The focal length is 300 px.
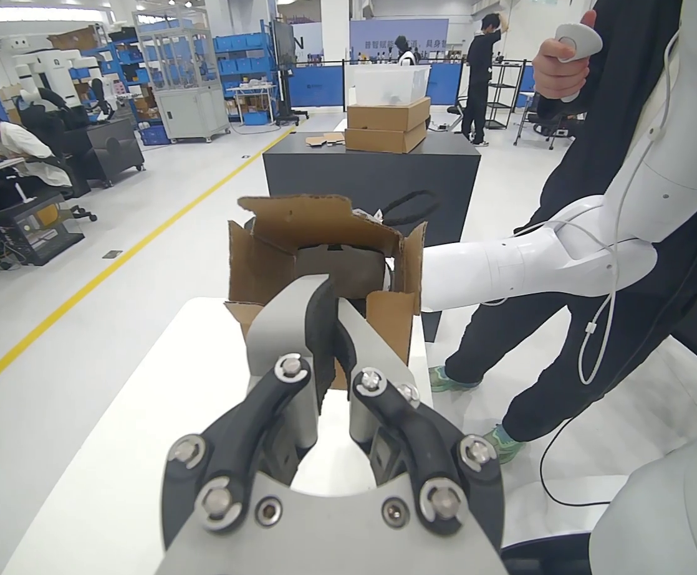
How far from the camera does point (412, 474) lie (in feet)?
0.208

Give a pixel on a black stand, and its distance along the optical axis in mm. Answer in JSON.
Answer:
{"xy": [376, 176], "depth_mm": 1031}

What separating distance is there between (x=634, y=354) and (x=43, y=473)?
1.897 metres

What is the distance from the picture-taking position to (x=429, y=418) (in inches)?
3.11

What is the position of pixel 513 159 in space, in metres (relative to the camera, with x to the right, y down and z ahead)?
(2.112, -1.637, 3.906)

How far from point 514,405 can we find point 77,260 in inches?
117.13

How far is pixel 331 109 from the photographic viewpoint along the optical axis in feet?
20.378

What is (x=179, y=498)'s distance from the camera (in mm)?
58

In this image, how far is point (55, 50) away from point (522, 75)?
6.163 metres

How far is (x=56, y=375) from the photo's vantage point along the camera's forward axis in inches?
51.57

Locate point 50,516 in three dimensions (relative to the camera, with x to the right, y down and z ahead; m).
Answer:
(-0.440, 0.336, 0.364)

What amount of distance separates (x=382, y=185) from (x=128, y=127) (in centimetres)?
421.5

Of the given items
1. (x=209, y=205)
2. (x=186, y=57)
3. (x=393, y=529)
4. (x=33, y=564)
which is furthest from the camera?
(x=186, y=57)

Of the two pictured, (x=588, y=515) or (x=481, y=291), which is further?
(x=588, y=515)

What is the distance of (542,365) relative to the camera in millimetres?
1400

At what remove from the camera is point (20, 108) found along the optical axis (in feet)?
8.749

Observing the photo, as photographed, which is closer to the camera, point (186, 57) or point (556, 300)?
point (556, 300)

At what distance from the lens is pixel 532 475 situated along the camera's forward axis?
1.025 meters
